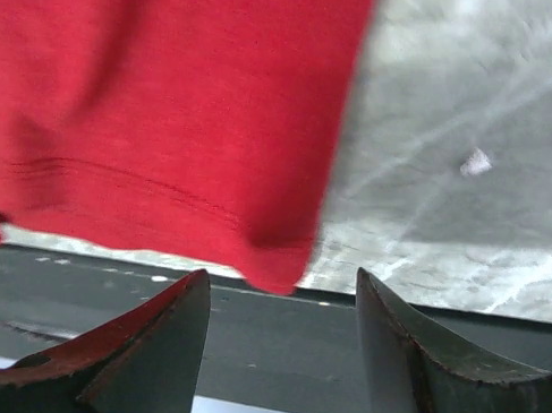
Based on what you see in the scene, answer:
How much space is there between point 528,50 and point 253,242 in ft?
0.354

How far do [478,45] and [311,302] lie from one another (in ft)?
0.408

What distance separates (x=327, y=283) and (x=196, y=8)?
0.377 feet

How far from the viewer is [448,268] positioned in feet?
0.535

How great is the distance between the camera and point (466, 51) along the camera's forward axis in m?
0.112

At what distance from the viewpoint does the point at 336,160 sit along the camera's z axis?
14.4cm

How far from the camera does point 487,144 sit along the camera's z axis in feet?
0.415

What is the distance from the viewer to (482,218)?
14.4 cm

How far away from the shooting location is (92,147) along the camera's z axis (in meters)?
0.165

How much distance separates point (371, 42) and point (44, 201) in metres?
0.143

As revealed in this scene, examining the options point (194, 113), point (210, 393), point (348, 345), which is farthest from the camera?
point (210, 393)

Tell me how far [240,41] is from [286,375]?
0.593 ft

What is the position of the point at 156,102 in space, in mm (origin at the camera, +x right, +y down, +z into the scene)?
(-38, -33, 145)

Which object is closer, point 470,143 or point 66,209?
point 470,143

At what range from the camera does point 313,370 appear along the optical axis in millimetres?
231

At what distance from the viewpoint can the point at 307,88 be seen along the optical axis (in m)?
0.129

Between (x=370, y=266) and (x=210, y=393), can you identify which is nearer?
(x=370, y=266)

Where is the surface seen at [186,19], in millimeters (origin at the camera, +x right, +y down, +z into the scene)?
(-24, -51, 125)

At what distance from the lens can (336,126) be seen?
135mm

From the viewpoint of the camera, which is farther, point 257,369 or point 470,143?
point 257,369

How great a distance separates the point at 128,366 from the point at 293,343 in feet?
0.491

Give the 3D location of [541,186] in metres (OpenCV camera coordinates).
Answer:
(0.080, -0.006, 0.131)

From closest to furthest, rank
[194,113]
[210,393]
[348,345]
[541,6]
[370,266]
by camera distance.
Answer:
[541,6] < [194,113] < [370,266] < [348,345] < [210,393]
